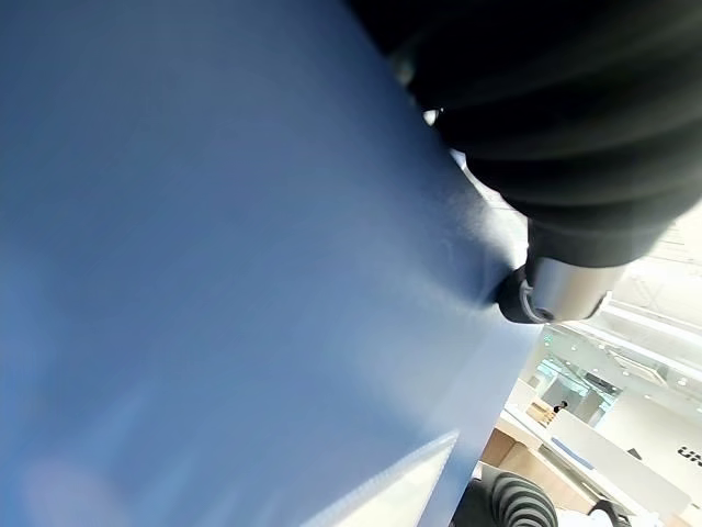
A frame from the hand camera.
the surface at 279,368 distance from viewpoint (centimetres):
6.0
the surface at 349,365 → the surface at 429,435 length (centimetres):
5.4
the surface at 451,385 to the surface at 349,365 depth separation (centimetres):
3.5
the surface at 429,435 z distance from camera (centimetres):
11.0
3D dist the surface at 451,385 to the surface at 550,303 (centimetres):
4.0
